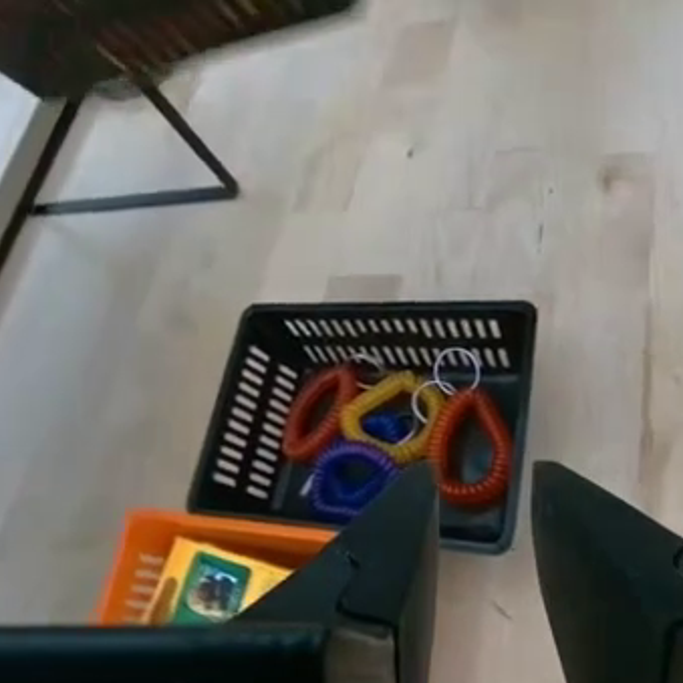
Q: Along the gripper frame's vertical axis, how far is the purple coil near (341, 496) from where the gripper points?
A: Down: 11.5 cm.
Q: On the wrist camera, does the arm need to shift up or down to be pointed dead at the orange tray near (283, 544)?
A: Down.
Q: Report the distance the purple coil near (341, 496) lies ahead of the fingertips along the gripper's heading.
A: ~18.7 cm.
Q: Do we move right or left to line up with the orange tray near (283, 544)?
A: Left.
Q: Would the hand remain short of the orange tray near (283, 544) following a 28 cm forward move along its axis? Yes or no?
A: No.
Q: Looking at the image, how far left or right of the fingertips is the purple coil near (341, 496)?
A: Left: 5.0 cm.
